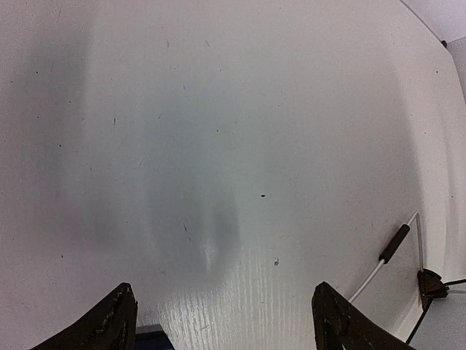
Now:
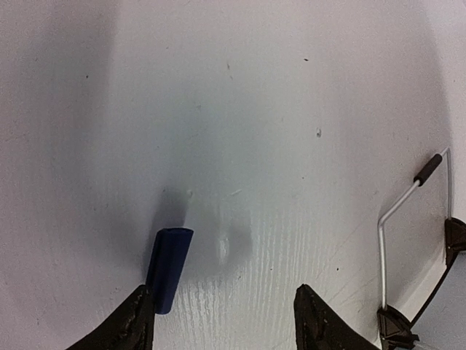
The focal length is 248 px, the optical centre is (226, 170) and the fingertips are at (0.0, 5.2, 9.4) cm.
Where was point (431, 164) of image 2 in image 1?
[397, 238]
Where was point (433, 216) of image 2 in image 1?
[404, 274]
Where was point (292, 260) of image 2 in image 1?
out of view
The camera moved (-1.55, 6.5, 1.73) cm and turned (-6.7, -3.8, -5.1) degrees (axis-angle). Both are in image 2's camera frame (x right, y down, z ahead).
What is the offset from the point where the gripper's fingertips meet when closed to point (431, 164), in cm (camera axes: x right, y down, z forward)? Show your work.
In image 1: (397, 238)
Lens distortion: too large to triangulate
Depth by eye ≈ 18.1 cm
Right of the camera ≈ 19.5 cm
Down from the camera ≈ -0.6 cm
From the fingertips = (right, down, depth) - fingertips = (19.5, -0.6, 18.1) - (0.0, 5.2, 9.4) = (19.5, -5.8, 8.7) cm
Between the fingers? no
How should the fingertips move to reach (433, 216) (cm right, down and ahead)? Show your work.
In image 1: (404, 274)
Lens distortion: too large to triangulate
Depth by eye ≈ 20.5 cm
Right of the camera ≈ 22.9 cm
Down from the camera ≈ 5.1 cm
From the fingertips = (right, down, depth) - fingertips = (22.9, 5.1, 20.5) - (0.0, 5.2, 9.4) = (22.9, -0.1, 11.1) cm
Between the fingers? no
